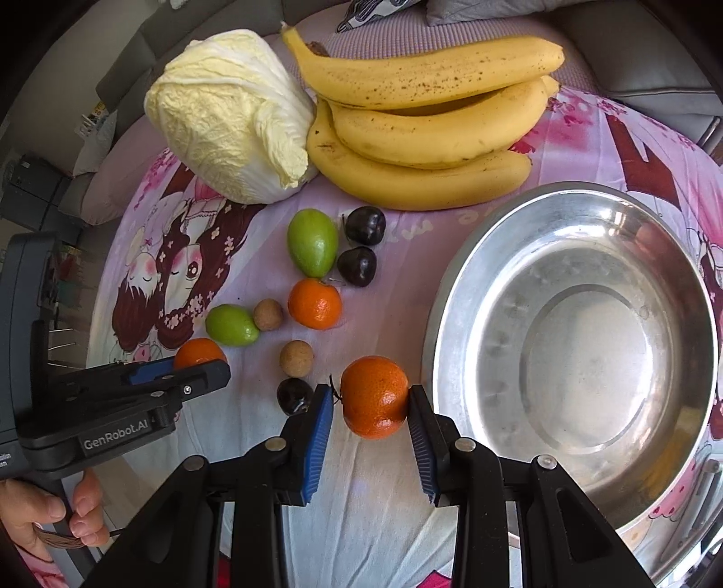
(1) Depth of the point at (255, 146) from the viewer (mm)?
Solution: Around 146 millimetres.
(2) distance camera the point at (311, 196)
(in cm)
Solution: Around 22.8 centimetres.
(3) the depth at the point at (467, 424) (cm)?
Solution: Around 15.5 centimetres.
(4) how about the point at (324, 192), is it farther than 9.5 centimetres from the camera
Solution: Yes.
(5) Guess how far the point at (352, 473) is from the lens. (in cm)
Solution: Around 17.5 centimetres.
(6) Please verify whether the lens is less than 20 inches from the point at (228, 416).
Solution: Yes.
